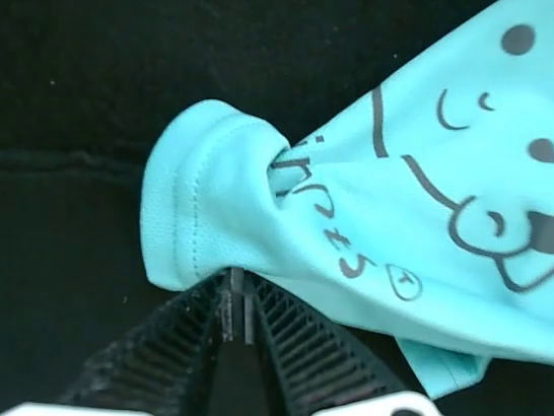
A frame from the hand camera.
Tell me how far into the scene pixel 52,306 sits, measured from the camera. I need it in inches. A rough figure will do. about 8in
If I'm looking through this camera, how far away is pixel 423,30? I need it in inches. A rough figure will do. about 7in
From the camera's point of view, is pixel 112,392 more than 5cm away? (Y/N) Y
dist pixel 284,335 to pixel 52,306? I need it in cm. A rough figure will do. about 13cm
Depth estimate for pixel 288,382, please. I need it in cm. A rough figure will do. about 9cm
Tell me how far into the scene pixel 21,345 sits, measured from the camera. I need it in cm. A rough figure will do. about 20cm
